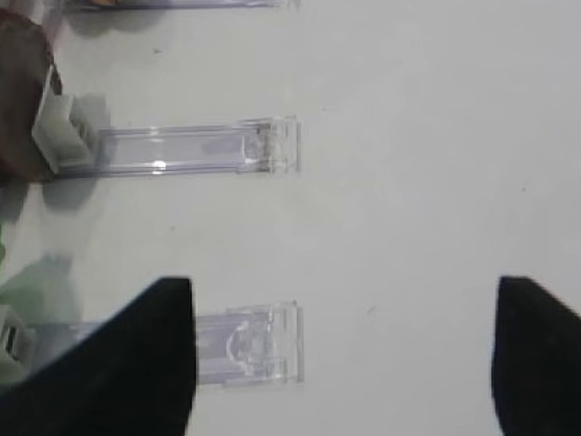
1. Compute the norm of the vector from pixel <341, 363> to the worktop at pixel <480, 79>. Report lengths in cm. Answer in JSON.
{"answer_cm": 21.4}
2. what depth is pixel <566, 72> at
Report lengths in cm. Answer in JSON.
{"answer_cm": 42.8}
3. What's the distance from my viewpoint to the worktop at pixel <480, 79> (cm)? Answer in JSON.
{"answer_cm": 43.0}
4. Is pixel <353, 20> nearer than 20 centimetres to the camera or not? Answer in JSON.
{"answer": false}
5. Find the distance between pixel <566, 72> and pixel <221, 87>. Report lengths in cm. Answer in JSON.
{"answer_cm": 22.7}
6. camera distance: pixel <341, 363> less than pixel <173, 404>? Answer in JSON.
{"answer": false}
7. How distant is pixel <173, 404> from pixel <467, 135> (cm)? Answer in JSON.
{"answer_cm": 33.0}
